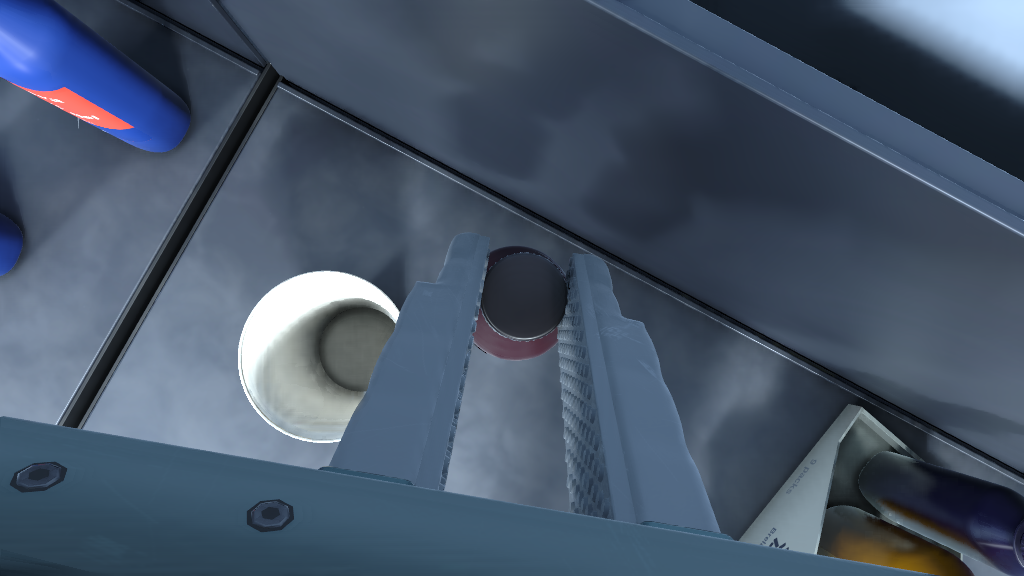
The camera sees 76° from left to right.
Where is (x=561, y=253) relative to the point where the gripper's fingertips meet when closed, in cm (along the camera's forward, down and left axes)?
(26.1, -2.2, -3.1)

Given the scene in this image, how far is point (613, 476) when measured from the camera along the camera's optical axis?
104mm

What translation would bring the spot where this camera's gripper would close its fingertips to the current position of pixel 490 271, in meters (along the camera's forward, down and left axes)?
(-0.018, -0.002, 0.010)

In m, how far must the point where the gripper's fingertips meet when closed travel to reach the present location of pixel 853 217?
0.11

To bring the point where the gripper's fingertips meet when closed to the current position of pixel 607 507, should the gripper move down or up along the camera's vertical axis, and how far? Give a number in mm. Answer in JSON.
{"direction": "down", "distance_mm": 36}

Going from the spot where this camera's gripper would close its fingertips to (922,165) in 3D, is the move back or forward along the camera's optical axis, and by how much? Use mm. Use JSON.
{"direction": "back", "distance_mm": 24}

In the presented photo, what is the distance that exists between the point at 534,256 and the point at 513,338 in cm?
2.4

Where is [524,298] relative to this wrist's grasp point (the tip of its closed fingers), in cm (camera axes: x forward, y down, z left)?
(-1.8, 0.6, 0.0)

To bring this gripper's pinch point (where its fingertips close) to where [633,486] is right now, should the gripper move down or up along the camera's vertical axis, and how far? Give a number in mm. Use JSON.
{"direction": "down", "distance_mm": 33}

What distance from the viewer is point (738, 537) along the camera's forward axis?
1.520ft

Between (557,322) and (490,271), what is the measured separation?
2.4 centimetres

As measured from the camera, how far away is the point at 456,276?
167mm

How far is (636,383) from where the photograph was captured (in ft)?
0.43

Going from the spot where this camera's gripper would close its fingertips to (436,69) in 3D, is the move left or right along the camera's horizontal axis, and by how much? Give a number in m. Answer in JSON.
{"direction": "left", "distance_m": 0.037}

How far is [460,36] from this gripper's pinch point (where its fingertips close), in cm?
10.0

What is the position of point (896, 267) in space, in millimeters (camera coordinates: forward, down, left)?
(245, -8, -142)

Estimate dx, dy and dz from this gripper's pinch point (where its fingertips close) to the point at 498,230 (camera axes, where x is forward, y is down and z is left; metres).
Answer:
(0.260, -0.038, 0.013)

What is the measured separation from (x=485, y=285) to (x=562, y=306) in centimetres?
2.3

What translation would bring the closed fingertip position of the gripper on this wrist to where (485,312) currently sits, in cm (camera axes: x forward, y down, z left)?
(-1.8, 1.0, 1.2)

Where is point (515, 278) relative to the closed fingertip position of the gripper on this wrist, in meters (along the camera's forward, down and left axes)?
(-0.017, 0.000, 0.003)
